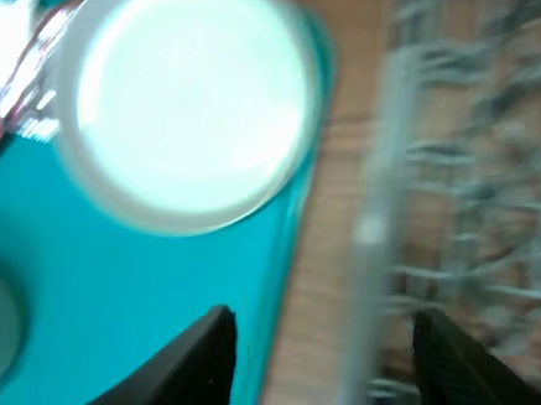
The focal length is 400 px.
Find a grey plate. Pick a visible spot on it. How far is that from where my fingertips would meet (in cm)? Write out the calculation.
Where the fingertips would meet: pixel (322, 327), depth ≈ 9.5 cm
Grey plate: pixel (185, 108), depth ≈ 29.3 cm
Ahead = object depth − fingertip depth = 29.3 − 9.5 = 19.8 cm
Right of the fingertips ≈ -10.1 cm
Down from the fingertips ≈ -8.7 cm
Total distance = √(ahead² + right² + down²) = √(19.8² + (-10.1)² + (-8.7)²) = 23.9 cm
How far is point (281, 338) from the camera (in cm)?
28.1
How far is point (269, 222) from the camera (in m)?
0.284
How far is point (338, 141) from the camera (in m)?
0.281
